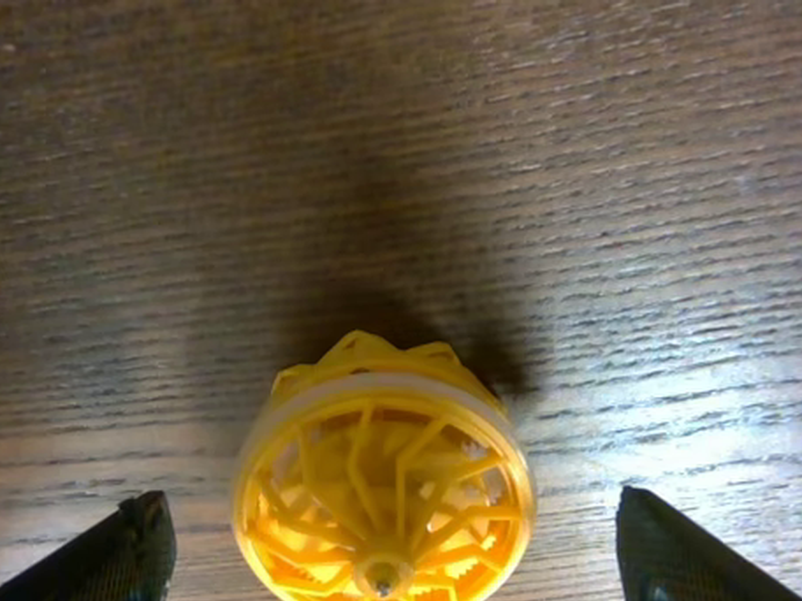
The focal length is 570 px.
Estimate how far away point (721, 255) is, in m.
0.104
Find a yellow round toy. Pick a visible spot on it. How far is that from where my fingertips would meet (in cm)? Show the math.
Where the fingertips would meet: at (378, 523), depth ≈ 9.5 cm
Yellow round toy: at (387, 512), depth ≈ 8.9 cm
Forward = object depth − fingertip depth = 8.9 − 9.5 = -0.6 cm
Right of the fingertips ≈ 0.1 cm
Down from the fingertips ≈ -0.4 cm
Total distance = √(forward² + right² + down²) = √((-0.6)² + 0.1² + (-0.4)²) = 0.7 cm
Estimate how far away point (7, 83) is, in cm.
9.5
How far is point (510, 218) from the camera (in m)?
0.102
